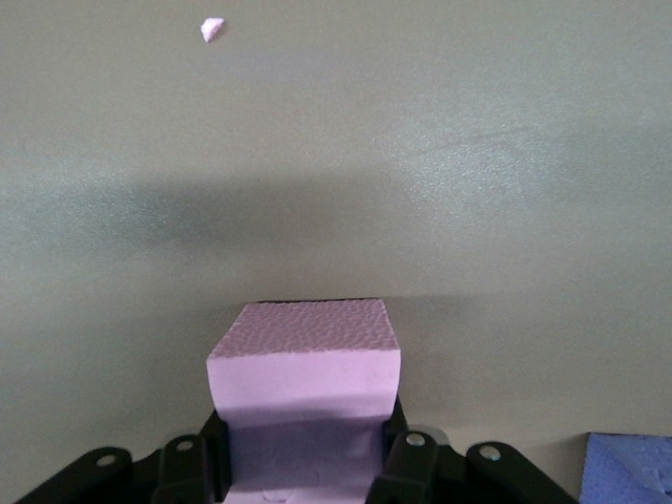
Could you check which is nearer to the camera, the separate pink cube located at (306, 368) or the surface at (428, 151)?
the separate pink cube located at (306, 368)
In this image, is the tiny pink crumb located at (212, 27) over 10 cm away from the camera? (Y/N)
Y
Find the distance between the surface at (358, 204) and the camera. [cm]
approx. 17.5 cm
